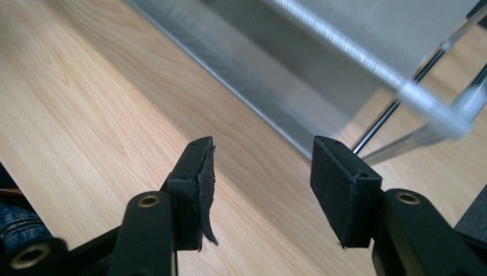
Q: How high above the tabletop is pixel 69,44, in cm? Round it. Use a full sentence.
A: Measured up from the tabletop, pixel 69,44 is at 0 cm.
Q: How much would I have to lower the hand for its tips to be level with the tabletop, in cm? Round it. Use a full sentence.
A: The fingertips are 20 cm off the tabletop.
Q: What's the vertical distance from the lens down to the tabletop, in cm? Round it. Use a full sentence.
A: The camera is 31 cm above the tabletop.
